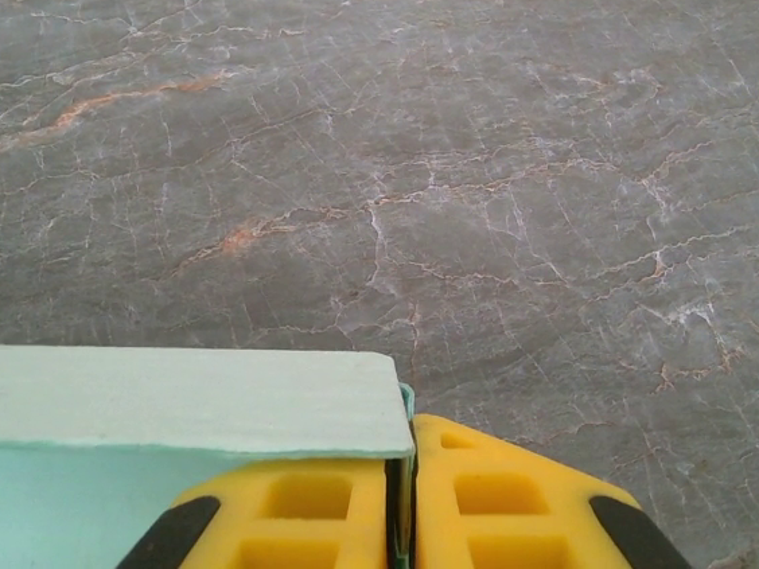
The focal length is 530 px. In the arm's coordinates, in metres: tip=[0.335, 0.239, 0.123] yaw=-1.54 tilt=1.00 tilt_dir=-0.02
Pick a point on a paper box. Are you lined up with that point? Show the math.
Paper box: pixel (168, 401)
Where the gripper would land, going straight down: (381, 498)
Offset right in the picture ~ -0.042 m
Offset up in the picture ~ 0.006 m
Picture right, in the arm's axes = (cos(yaw), sin(yaw)) = (cos(-1.54), sin(-1.54)) = (0.031, -1.000)
Picture up, in the arm's axes = (-sin(yaw), cos(yaw)) = (1.000, 0.031)
Move = offset right * picture right + offset up * picture up = -0.042 * (0.031, -1.000) + 0.006 * (1.000, 0.031) = (0.005, 0.042) m
New position = tip + move = (0.335, 0.239) + (0.005, 0.042) = (0.340, 0.281) m
Distance to move = sqrt(0.005**2 + 0.042**2) = 0.042 m
Lined up (within 0.02 m)? 0.042 >= 0.02, so no
